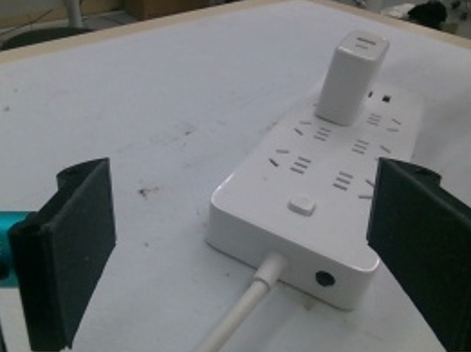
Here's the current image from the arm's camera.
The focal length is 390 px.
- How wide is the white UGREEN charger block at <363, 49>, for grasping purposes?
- 2.9 cm
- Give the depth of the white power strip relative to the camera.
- 20.0 cm
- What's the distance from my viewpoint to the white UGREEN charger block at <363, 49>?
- 24.7 cm
